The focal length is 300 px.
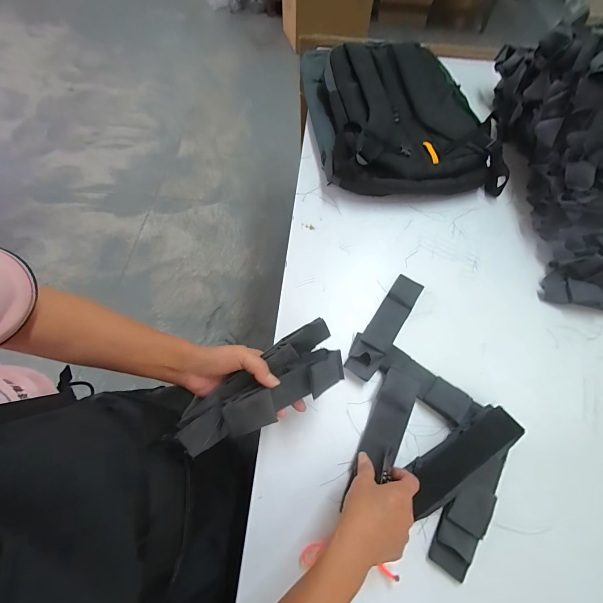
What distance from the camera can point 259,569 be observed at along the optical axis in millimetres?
334

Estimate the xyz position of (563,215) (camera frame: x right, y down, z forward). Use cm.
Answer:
(47.8, -15.8, 54.7)

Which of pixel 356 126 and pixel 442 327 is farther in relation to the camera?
pixel 356 126

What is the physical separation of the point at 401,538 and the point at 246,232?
1465 millimetres

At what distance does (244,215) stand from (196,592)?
153.2 centimetres

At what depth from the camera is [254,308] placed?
1405mm

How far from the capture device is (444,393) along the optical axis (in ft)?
1.42

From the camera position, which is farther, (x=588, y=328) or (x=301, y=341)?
(x=588, y=328)

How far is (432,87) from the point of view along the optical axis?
2.368 feet

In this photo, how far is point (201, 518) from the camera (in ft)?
1.44

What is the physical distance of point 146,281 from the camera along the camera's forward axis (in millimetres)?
1503

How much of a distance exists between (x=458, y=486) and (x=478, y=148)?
0.61m

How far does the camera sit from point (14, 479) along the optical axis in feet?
0.54

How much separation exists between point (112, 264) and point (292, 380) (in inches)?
64.05

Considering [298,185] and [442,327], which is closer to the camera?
[442,327]

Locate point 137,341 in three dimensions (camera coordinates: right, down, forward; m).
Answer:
(-0.176, 0.043, 0.322)

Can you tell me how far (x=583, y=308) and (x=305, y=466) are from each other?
0.54 m

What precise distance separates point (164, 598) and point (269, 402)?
0.819ft

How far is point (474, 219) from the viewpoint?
0.62 meters

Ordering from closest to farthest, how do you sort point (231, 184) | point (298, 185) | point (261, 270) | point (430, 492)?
point (430, 492) < point (298, 185) < point (261, 270) < point (231, 184)

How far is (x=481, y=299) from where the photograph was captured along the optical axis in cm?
52.1

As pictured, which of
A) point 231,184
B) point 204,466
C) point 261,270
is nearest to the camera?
point 204,466

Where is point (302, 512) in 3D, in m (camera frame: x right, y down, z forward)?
(0.001, 0.259, 0.368)
